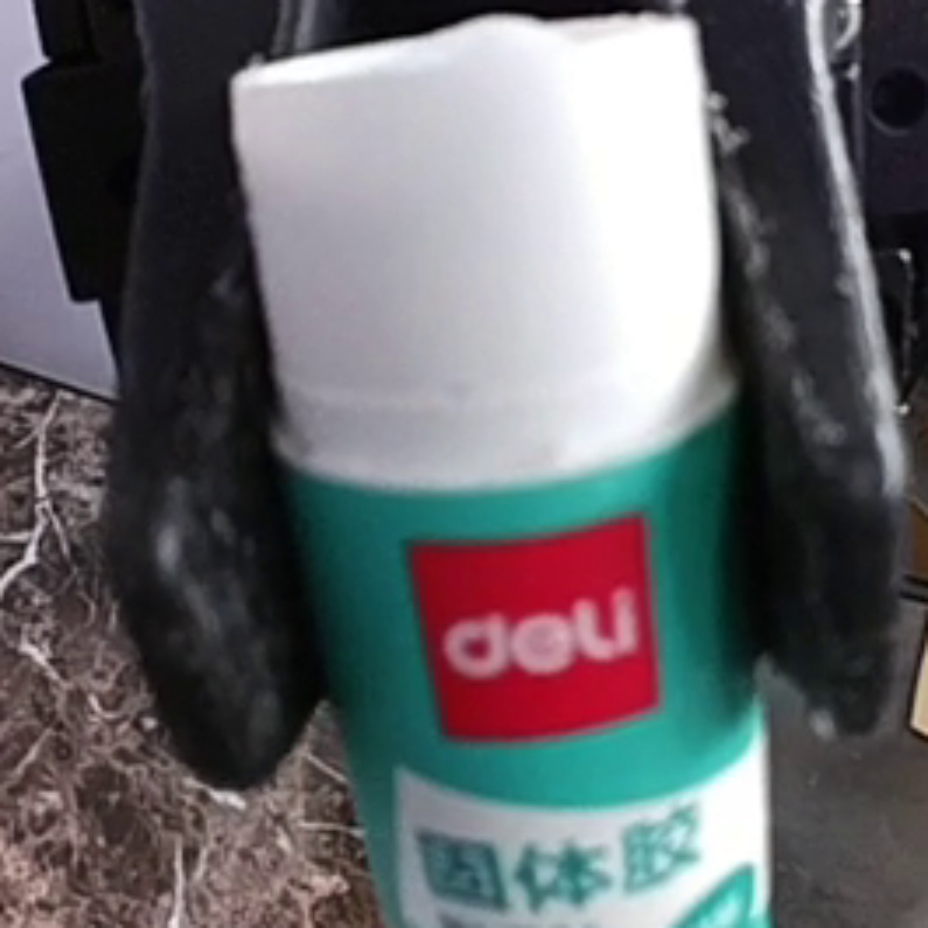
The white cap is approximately 2.0 centimetres in width.
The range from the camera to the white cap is 4.6 centimetres.
